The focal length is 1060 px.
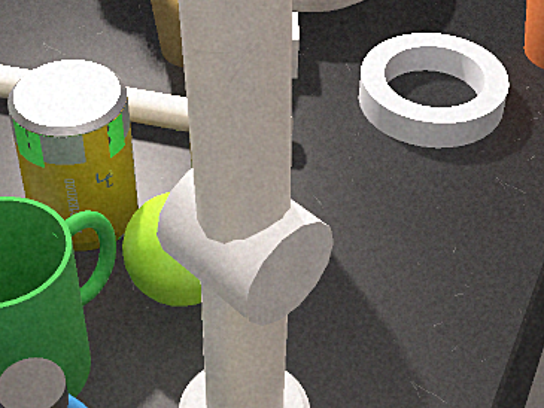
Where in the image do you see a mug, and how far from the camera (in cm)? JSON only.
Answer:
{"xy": [5, 268], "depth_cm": 62.7}

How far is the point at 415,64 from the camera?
844 mm

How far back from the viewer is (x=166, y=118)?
30.56 inches

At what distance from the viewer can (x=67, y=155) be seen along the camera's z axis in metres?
0.636

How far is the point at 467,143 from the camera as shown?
0.786 meters

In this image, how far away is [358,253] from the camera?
706 millimetres

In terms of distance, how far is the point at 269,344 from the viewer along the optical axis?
510 mm

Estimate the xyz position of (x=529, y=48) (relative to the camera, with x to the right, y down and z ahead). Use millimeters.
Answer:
(207, -125, 854)

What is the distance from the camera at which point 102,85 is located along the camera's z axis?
0.654 metres

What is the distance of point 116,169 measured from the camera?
0.665m

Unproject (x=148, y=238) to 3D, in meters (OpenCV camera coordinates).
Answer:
(-0.074, 0.021, 0.631)
